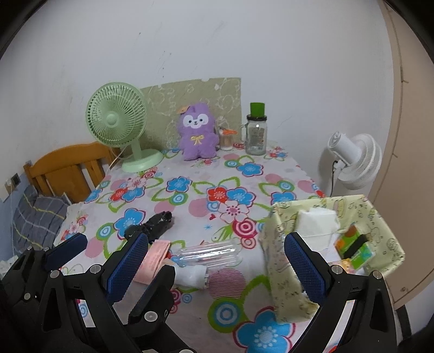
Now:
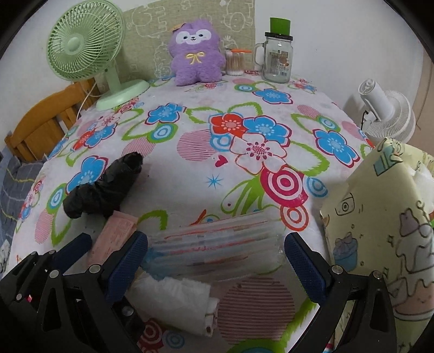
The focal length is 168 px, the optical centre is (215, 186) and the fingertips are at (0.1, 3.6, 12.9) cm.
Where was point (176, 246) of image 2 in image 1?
[190, 253]
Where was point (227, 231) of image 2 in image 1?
[214, 248]
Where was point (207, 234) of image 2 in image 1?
[204, 249]
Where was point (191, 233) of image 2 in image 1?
[197, 248]
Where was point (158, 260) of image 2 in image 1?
[181, 259]
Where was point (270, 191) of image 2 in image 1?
[236, 231]
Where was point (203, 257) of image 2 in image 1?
[202, 257]
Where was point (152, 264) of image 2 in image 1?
[179, 260]
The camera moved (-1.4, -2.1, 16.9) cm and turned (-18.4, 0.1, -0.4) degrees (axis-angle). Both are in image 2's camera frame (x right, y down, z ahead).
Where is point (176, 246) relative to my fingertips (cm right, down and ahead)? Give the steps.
In image 1: (190, 253)
Lens distortion: too large to triangulate
Depth: about 11.6 cm
Right of the camera: about -2.9 cm
Down from the camera: about 4.5 cm
Offset = (right, down, depth) - fingertips = (-2.9, 4.5, 11.6) - (0.1, 3.6, 12.9) = (-3.0, 0.9, -1.3) cm
Is that point where the fingertips would close? maybe
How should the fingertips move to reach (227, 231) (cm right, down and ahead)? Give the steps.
In image 1: (214, 248)
Lens distortion: too large to triangulate
Depth: about 12.0 cm
Right of the camera = (x - centre x) * depth / focal length = (227 - 215) * 12.0 / 168 = 0.9 cm
Down from the camera = (y - centre y) * depth / focal length = (231 - 186) * 12.0 / 168 = 3.2 cm
Offset = (right, down, depth) - fingertips = (0.9, 3.2, 12.0) - (0.1, 3.6, 12.9) = (0.8, -0.4, -0.9) cm
Is that point where the fingertips would close? yes
